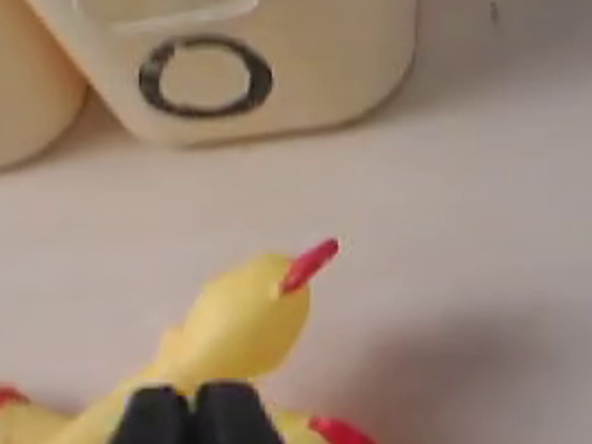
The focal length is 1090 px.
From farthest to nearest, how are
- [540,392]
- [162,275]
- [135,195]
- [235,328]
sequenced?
1. [135,195]
2. [162,275]
3. [540,392]
4. [235,328]

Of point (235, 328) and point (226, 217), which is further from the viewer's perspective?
point (226, 217)

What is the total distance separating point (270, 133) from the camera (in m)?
0.523

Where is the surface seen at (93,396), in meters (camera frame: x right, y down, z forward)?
(-0.087, 0.075, 0.466)

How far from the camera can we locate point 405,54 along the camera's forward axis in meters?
0.510

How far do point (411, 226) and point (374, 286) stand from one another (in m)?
0.032

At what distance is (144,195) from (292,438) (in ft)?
0.659

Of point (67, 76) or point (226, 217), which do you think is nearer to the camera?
point (226, 217)

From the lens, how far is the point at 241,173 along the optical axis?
519 mm

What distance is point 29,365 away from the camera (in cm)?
48.8

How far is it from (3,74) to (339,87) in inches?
6.52

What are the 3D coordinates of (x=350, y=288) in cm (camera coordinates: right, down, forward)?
(2.2, 2.7, 46.0)

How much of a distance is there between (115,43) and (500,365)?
205 millimetres

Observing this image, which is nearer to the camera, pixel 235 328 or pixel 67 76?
pixel 235 328

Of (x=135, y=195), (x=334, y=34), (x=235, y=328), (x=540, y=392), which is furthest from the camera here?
(x=135, y=195)

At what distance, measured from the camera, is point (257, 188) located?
510mm

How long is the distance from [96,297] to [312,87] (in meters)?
0.139

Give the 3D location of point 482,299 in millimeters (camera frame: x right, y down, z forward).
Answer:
(72, 30, 437)

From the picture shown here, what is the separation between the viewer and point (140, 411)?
106 millimetres

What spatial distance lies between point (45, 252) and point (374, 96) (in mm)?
177

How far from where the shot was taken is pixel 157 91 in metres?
0.490

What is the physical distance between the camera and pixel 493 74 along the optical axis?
1.668ft

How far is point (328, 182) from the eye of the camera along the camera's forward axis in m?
0.500
